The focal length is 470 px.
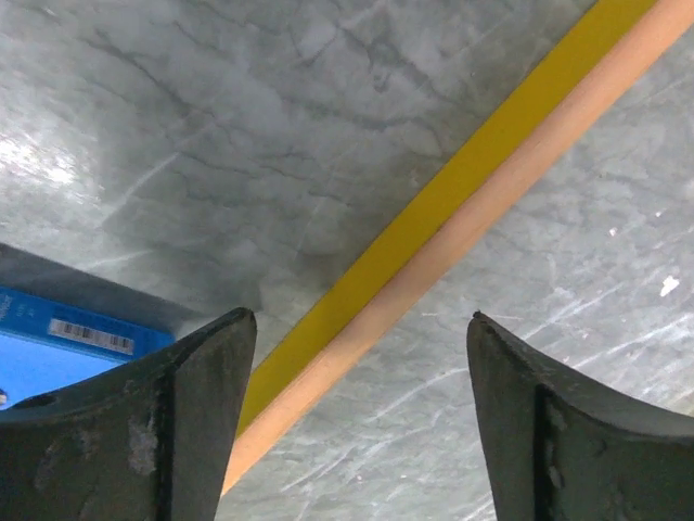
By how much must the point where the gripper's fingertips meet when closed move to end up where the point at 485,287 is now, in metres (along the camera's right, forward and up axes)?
(0.051, 0.035, 0.008)

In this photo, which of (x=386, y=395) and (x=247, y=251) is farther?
(x=386, y=395)

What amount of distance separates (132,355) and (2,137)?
0.206 feet

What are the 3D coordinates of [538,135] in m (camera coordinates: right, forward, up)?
(0.055, 0.132, 0.036)

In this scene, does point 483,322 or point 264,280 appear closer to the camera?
point 483,322

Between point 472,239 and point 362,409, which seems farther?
point 362,409

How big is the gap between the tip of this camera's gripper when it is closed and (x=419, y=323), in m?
0.044

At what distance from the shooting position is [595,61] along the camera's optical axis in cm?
12.7

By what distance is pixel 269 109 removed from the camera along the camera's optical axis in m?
0.125

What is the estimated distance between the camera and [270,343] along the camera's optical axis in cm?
17.0

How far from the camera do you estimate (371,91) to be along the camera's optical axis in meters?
0.130

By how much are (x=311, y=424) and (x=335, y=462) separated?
1.35 inches

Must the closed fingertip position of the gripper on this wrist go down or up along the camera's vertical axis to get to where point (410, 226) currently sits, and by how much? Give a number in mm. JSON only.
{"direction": "up", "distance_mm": 29}

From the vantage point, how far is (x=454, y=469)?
0.258 meters

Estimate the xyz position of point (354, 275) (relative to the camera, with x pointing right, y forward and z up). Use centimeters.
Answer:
(0.3, 15.9, -0.5)

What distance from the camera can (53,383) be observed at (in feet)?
0.425

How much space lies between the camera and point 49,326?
127mm

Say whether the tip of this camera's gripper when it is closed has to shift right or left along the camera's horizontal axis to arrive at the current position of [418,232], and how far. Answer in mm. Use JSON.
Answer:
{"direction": "right", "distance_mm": 18}

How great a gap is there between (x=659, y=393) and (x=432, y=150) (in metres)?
0.248

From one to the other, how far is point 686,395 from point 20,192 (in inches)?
14.56

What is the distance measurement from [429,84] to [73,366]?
12.4 centimetres

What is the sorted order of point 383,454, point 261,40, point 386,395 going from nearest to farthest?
1. point 261,40
2. point 386,395
3. point 383,454

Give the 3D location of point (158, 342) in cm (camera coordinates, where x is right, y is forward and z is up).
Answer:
(-5.8, 14.8, -2.5)

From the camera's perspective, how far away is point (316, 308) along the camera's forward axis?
16.4cm

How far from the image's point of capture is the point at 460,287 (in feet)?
0.592

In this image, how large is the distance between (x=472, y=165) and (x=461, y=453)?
0.174 m

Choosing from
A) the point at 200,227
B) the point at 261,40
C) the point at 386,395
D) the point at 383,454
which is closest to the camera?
the point at 261,40
